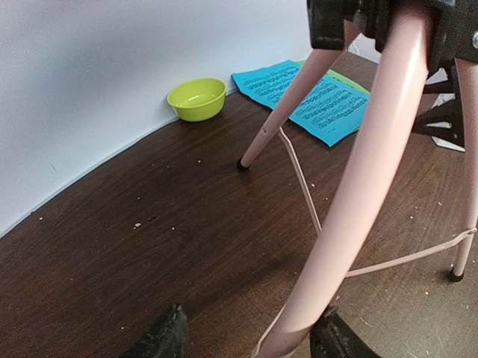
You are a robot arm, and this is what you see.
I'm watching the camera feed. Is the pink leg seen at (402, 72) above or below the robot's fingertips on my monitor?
above
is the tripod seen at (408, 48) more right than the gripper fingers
yes
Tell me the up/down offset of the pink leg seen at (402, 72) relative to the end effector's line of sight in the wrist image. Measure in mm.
up: 92
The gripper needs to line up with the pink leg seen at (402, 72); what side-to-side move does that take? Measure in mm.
right: 39
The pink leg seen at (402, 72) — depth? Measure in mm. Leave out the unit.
51
